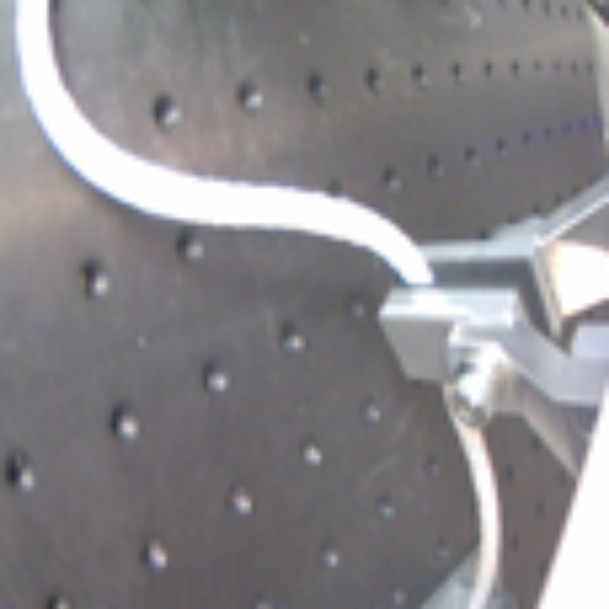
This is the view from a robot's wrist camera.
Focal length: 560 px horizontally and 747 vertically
For this image, is the camera closer to the spot at (328, 520) or not, when compared with the spot at (520, 446)? Return JSON. Answer: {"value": true}
distance camera the spot at (184, 221)
Report lengths in mm. Return JSON. Answer: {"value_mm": 130}
Quick one: depth of the spot at (467, 178)? Report lengths in mm. Return JSON. Answer: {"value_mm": 204}
Is the spot at (296, 542) nearer the camera than the spot at (114, 478) is? Return JSON. Answer: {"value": false}
I want to know how far the spot at (339, 136) is from the camera. Report lengths in mm. Return JSON. Answer: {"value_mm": 162}
